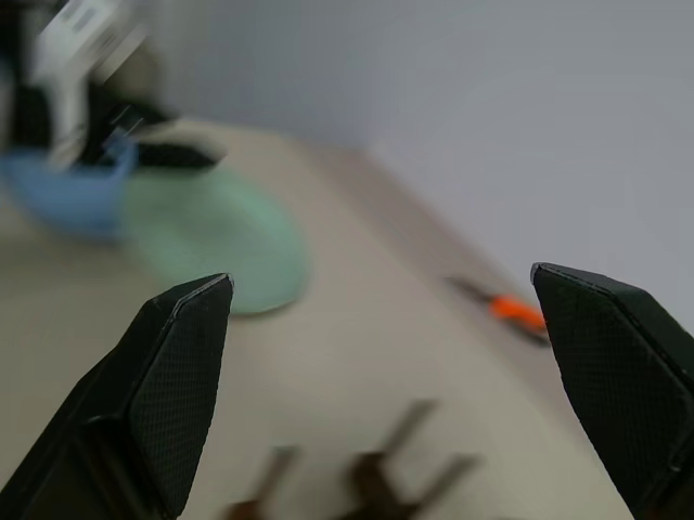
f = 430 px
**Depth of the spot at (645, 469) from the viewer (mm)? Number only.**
65

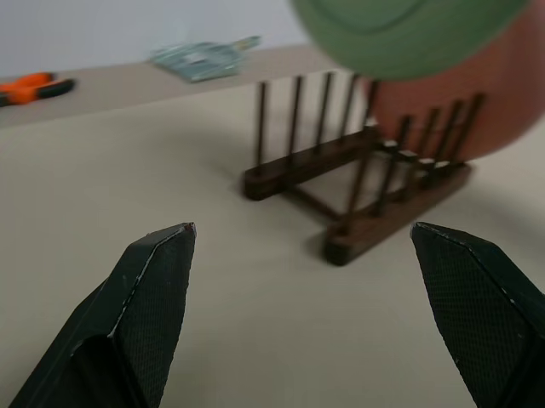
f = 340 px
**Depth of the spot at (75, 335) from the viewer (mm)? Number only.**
56

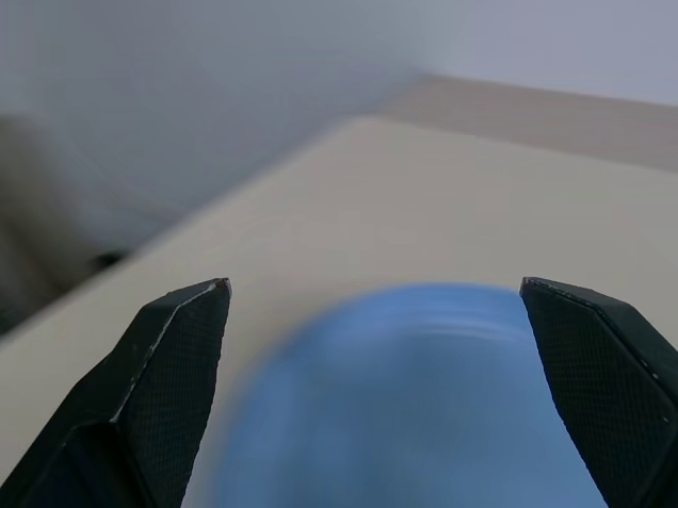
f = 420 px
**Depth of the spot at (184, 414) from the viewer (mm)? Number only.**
72

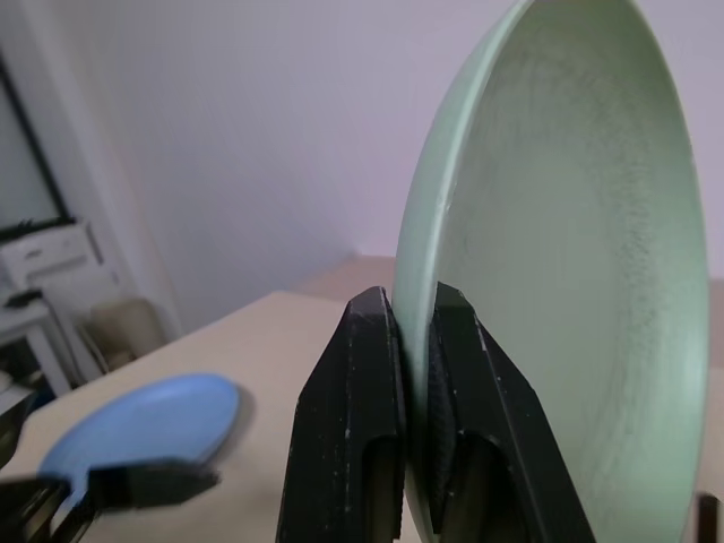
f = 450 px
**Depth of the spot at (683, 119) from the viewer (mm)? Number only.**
166

